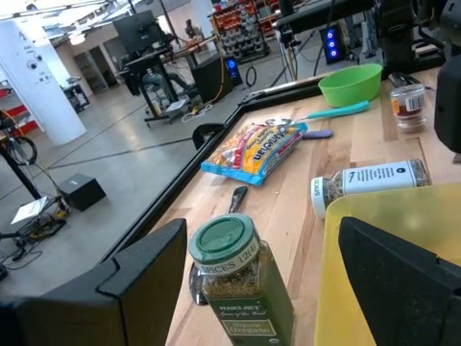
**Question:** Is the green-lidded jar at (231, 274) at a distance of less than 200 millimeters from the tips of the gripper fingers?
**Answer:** Yes

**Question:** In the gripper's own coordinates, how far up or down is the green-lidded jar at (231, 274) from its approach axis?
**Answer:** Down 72 millimeters

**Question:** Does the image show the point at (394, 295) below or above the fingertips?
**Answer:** Below

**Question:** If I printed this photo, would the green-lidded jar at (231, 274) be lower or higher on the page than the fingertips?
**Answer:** Lower

